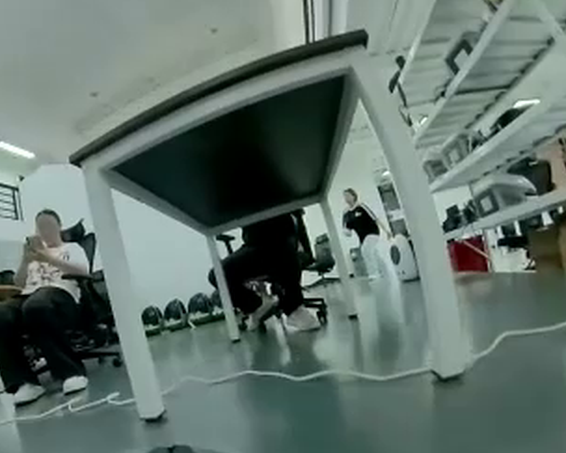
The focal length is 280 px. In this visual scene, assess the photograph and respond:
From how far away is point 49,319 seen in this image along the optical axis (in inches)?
38.66

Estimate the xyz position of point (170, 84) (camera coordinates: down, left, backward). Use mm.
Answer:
(-3742, 2549, -6871)

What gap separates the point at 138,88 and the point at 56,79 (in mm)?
1991

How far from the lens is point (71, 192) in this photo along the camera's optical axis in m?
3.873

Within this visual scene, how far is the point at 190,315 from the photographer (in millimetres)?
3276

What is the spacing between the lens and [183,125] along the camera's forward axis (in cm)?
65.6

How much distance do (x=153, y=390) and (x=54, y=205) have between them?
4.794m

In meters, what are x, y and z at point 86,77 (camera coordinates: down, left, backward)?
(-3.724, 3.987, -5.386)

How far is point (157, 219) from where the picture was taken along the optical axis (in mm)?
3759

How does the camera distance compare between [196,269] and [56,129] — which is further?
[56,129]

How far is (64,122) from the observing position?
19.845 ft

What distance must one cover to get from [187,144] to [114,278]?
1.433 feet

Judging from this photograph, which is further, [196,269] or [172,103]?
[196,269]

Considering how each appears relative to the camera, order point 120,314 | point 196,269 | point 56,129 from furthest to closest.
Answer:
1. point 56,129
2. point 196,269
3. point 120,314

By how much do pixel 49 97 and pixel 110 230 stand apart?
7.272 m

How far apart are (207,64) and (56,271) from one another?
22.666ft

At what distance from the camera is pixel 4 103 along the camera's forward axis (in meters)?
4.412

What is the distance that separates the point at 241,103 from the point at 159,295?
3.404 meters

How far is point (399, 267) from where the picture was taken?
2.611 meters

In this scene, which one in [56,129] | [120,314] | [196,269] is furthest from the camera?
[56,129]

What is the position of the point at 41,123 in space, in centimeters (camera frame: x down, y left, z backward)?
(-311.6, 565.1, -560.2)

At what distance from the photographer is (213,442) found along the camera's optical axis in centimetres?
41.7
